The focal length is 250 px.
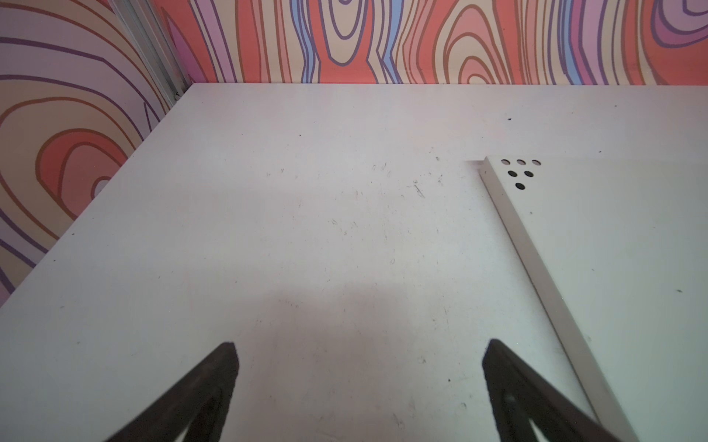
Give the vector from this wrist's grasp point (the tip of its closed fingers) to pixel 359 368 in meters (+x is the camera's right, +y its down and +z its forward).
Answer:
(0.003, 0.034, 0.054)

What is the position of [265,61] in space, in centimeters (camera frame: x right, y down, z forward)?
(-14.1, -22.9, 38.8)

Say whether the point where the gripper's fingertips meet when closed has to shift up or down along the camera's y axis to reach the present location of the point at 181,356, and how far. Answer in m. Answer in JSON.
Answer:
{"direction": "down", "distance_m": 0.029}

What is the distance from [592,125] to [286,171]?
1.214ft

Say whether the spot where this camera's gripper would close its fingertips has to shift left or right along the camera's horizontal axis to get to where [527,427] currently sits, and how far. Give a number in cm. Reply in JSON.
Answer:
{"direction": "right", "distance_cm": 5.5}

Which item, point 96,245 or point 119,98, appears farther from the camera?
point 119,98

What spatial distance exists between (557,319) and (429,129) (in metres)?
0.219

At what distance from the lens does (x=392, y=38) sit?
14.37 inches

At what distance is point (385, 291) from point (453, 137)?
7.91 inches

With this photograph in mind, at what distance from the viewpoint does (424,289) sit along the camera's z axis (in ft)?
0.584

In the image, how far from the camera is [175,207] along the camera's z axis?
0.227 metres

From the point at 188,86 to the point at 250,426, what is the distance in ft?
1.510

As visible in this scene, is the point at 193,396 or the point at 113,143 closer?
the point at 193,396

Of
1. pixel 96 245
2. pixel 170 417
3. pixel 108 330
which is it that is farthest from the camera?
pixel 96 245

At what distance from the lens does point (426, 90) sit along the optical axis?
36.5 centimetres

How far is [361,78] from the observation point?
0.403 meters

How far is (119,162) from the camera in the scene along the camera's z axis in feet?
1.034

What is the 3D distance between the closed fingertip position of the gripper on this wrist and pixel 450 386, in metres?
0.084

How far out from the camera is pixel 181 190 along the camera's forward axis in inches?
9.47

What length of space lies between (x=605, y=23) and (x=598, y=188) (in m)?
0.300

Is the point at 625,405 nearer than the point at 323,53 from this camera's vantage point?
Yes

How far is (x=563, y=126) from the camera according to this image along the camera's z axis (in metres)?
0.303

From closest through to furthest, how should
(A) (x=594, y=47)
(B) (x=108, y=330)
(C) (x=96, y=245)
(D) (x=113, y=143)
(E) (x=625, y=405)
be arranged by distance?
(E) (x=625, y=405) < (B) (x=108, y=330) < (C) (x=96, y=245) < (D) (x=113, y=143) < (A) (x=594, y=47)

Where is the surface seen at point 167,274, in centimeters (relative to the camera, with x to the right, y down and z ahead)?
(-14.2, 4.0, 18.7)

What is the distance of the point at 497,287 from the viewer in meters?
0.179

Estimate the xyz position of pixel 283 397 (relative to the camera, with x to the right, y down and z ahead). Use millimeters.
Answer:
(-41, 95, 140)

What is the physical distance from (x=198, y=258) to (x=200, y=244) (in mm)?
13
